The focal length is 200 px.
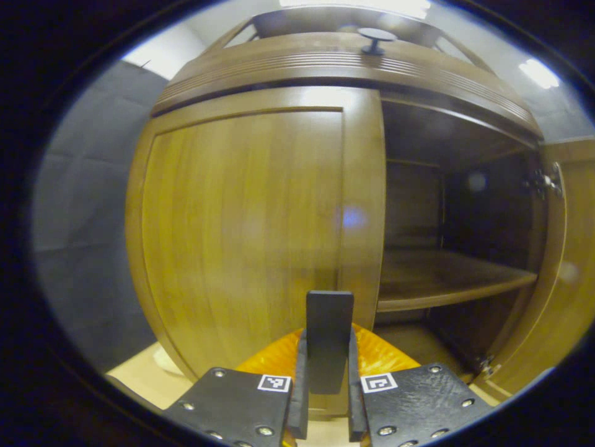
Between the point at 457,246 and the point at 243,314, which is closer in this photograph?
the point at 243,314

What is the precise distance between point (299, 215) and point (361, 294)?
0.090 m

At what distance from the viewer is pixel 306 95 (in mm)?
153

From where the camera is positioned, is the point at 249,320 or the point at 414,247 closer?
the point at 249,320

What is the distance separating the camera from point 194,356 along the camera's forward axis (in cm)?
18.4

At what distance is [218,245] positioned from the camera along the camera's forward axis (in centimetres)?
16.5

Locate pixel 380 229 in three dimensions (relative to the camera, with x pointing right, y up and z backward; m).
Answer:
(0.065, -0.005, -0.147)

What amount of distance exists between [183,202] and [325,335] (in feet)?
0.580

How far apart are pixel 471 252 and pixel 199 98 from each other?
1.958 ft

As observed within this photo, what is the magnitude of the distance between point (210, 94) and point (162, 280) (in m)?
0.243

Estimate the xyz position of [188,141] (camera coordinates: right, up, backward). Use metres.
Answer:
(-0.115, 0.095, -0.165)

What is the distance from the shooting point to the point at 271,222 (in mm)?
159

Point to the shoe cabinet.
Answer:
(345, 62)

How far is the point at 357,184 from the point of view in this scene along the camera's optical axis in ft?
0.489

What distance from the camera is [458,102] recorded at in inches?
5.12

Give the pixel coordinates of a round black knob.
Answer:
(377, 38)

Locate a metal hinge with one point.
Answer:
(545,182)

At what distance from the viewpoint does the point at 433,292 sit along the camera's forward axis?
160 millimetres

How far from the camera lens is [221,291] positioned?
0.166 metres
